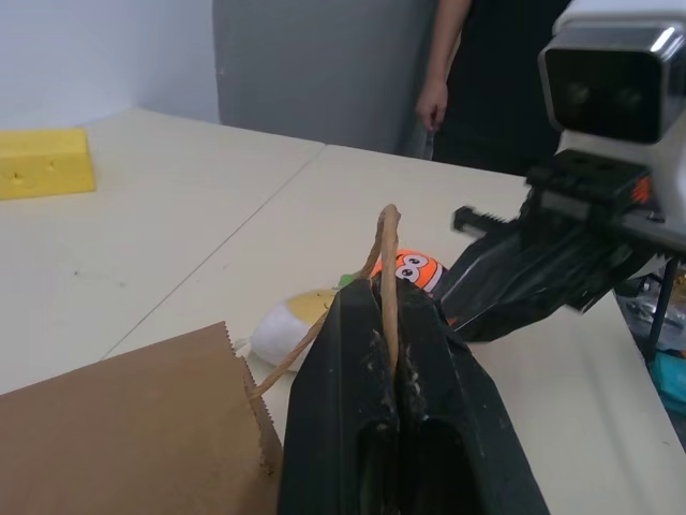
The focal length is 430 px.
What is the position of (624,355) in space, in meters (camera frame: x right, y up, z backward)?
(0.232, -0.079, -0.346)

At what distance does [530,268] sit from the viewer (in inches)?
5.46

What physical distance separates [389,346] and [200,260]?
35.6cm

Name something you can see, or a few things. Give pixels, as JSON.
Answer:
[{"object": "person", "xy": [472, 64]}]

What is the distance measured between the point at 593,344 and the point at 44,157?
0.576 meters

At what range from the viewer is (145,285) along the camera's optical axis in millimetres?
356

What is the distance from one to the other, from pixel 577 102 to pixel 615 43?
2.1 centimetres

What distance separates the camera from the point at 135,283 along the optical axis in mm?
358

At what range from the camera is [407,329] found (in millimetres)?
69

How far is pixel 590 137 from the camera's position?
151mm

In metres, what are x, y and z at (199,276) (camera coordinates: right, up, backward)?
(-0.126, -0.014, -0.373)

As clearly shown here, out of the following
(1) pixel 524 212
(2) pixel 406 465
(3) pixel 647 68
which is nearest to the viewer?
(2) pixel 406 465

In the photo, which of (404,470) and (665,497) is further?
(665,497)

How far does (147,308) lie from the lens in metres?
0.334

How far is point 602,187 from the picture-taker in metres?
0.140

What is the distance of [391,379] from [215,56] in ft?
3.653

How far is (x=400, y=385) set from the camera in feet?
0.206

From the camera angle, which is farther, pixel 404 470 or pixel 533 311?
pixel 533 311
